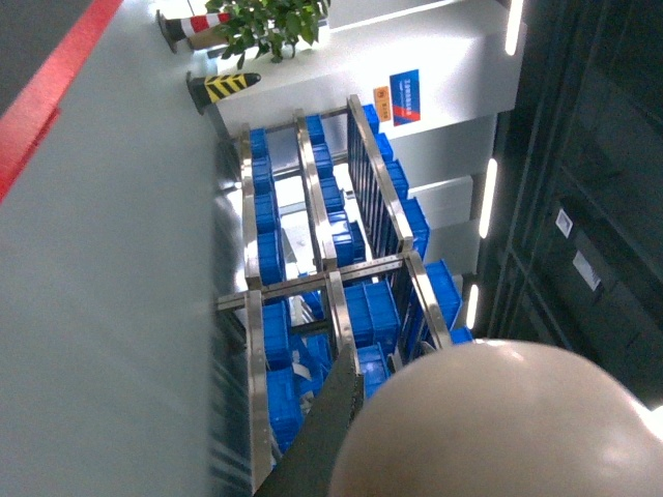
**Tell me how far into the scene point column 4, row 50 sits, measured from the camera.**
roughly 12 inches

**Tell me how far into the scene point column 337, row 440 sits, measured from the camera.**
roughly 4 inches

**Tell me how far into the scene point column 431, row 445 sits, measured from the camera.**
roughly 3 inches

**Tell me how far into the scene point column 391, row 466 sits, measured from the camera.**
roughly 3 inches

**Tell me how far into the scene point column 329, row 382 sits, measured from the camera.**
roughly 4 inches

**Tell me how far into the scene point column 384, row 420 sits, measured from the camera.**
roughly 3 inches

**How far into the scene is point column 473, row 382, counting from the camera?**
roughly 3 inches

